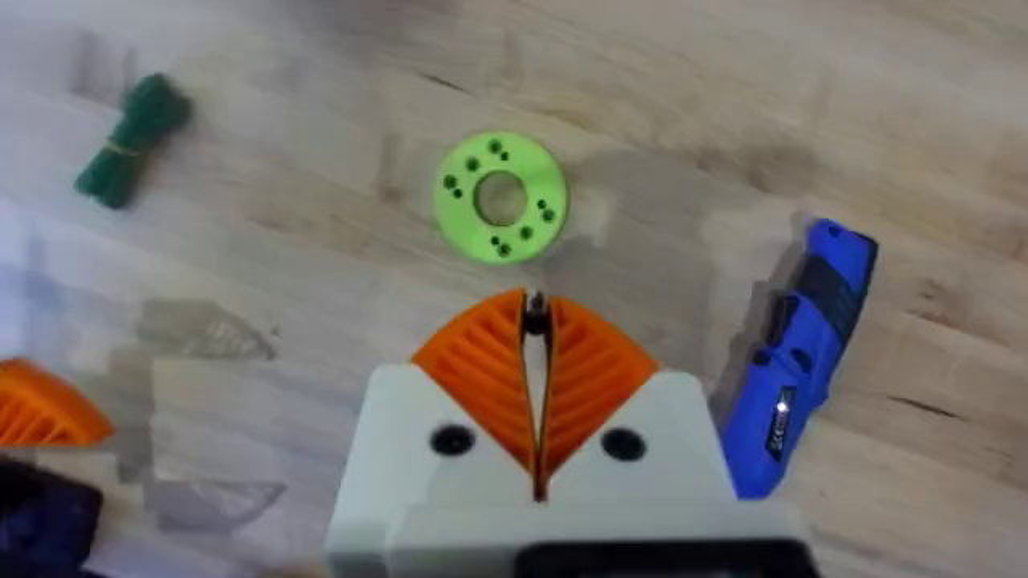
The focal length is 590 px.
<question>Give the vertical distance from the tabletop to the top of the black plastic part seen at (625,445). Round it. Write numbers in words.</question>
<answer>Thirteen inches.</answer>
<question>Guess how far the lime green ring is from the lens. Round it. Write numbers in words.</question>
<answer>Fifteen inches.</answer>
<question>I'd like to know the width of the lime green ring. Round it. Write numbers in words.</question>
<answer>Four inches.</answer>
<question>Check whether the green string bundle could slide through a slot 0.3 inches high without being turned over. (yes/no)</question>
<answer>No.</answer>
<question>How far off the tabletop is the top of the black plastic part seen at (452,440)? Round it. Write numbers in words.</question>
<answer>Twelve inches.</answer>
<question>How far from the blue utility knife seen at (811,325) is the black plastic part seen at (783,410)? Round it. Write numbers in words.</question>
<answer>Two inches.</answer>
